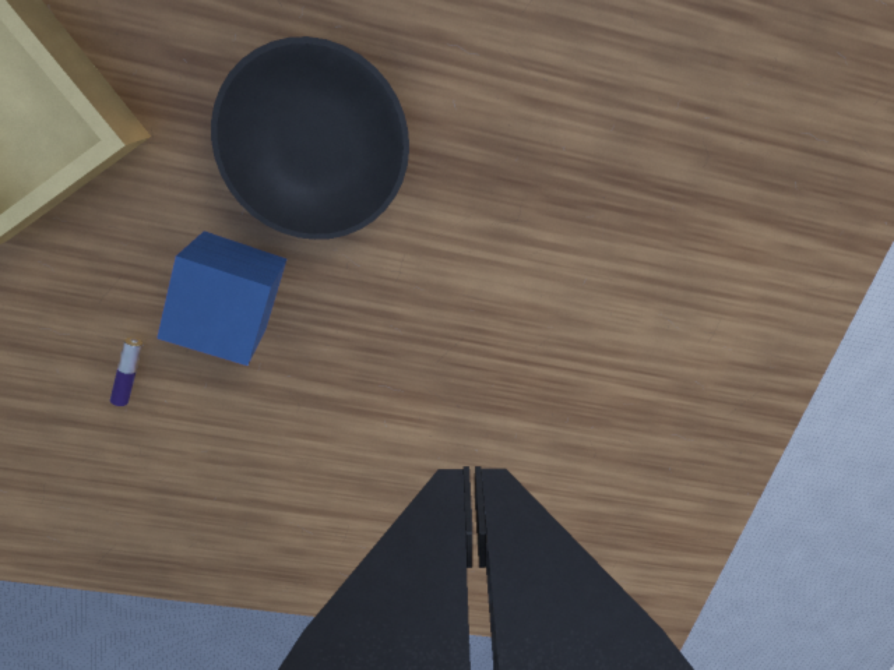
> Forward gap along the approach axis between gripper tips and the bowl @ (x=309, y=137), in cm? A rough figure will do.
about 25 cm
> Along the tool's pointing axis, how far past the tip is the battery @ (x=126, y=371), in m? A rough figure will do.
about 0.25 m
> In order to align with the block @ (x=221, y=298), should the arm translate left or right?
left
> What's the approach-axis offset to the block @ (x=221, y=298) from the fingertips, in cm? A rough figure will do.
about 21 cm
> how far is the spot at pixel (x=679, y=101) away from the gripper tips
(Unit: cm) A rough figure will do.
about 30 cm
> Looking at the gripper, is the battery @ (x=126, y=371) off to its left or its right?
left
